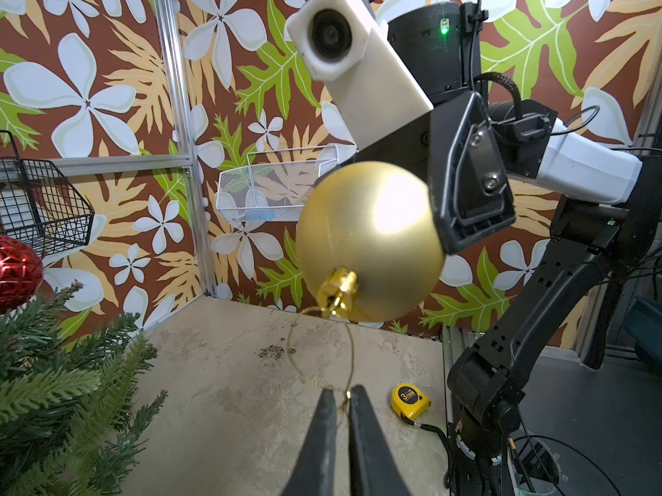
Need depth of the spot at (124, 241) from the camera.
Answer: ~26.9 inches
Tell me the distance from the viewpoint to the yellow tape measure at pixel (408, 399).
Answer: ~18.9 inches
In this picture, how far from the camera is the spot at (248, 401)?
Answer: ~20.4 inches
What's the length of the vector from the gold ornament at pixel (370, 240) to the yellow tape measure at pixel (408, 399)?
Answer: ~19.1 inches
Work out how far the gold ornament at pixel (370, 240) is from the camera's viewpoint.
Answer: ~3.3 inches
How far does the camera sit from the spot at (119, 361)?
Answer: ~9.4 inches
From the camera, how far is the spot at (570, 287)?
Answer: ~12.6 inches
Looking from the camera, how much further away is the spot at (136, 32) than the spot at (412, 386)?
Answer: ~5.8 inches
